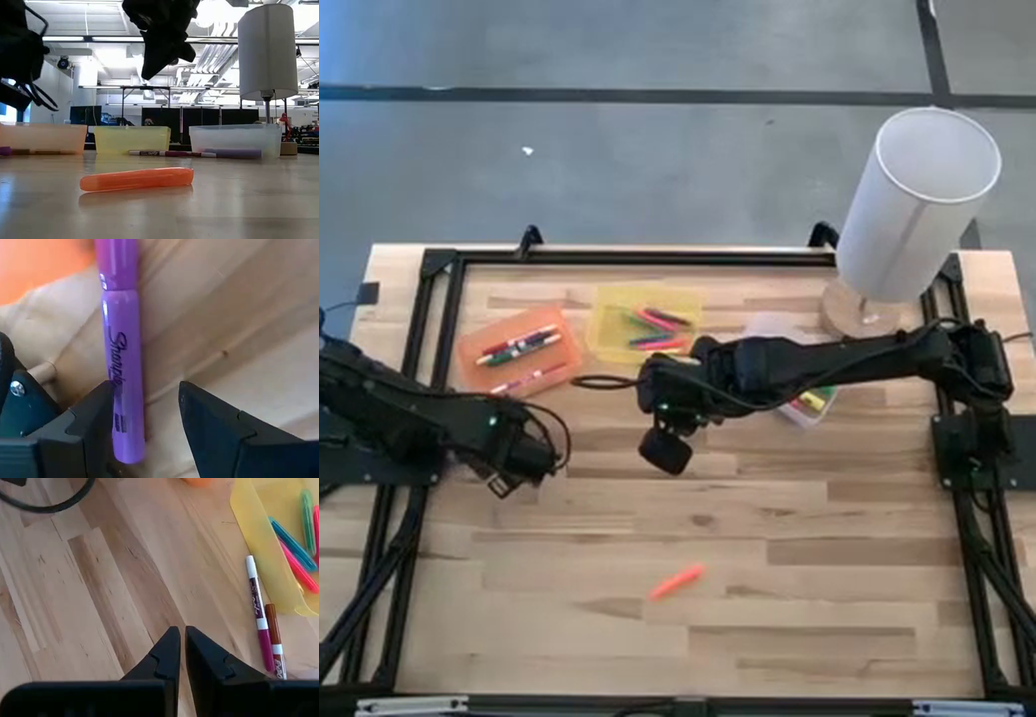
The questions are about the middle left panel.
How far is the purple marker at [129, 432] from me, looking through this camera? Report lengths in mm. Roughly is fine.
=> about 118 millimeters
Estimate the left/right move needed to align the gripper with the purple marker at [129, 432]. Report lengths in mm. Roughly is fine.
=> left by 10 millimeters
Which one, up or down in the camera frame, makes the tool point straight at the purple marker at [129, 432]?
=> down
